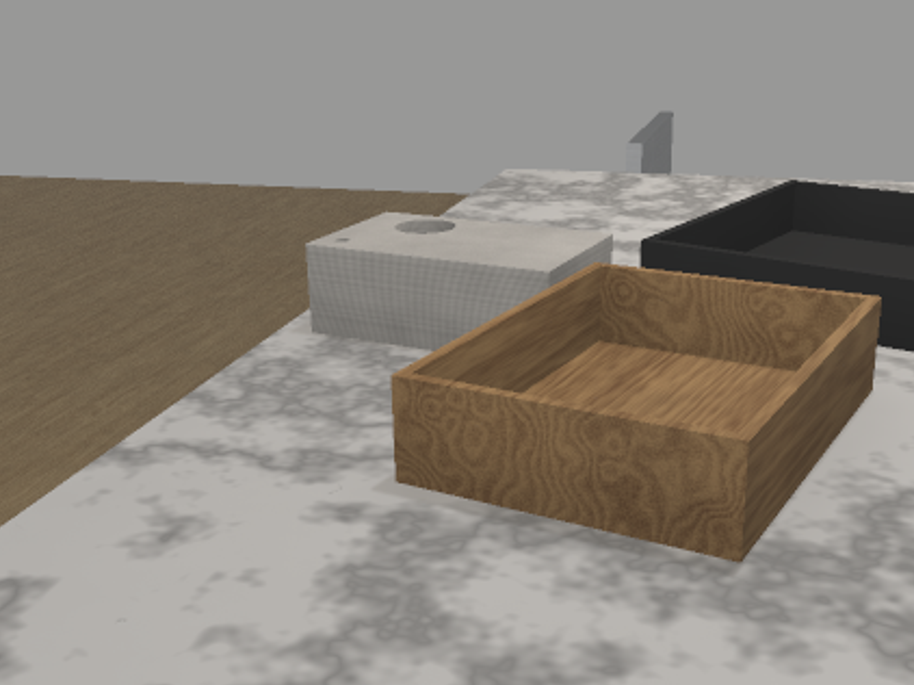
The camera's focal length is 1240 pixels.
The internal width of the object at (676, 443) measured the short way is 12 centimeters.
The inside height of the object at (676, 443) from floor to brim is 4 centimeters.
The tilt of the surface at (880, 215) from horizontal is 90°.
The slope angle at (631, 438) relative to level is 90°.
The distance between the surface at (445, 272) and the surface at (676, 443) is 21 centimeters.
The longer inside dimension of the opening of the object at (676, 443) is 16 centimeters.
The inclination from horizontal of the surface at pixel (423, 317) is 90°.
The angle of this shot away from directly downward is 72°.
